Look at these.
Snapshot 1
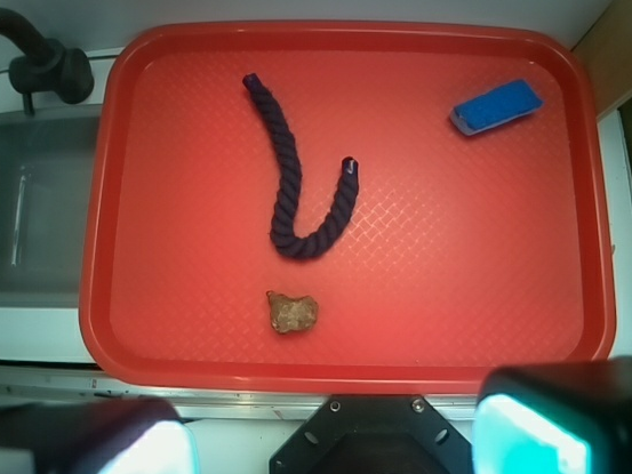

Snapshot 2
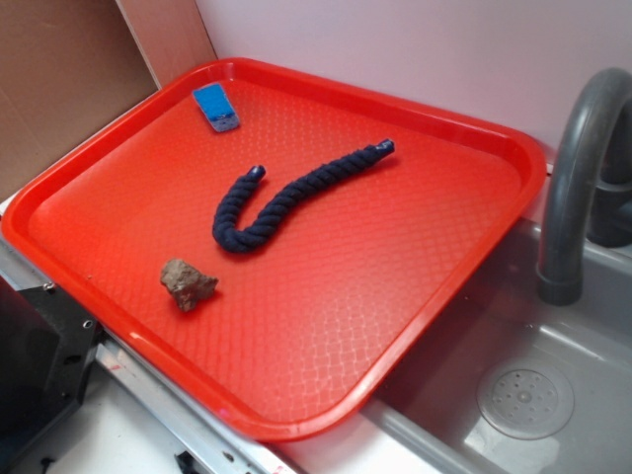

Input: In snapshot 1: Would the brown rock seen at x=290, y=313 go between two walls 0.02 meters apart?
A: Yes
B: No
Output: B
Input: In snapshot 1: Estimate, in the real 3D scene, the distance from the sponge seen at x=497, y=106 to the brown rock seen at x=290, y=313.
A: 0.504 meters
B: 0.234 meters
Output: B
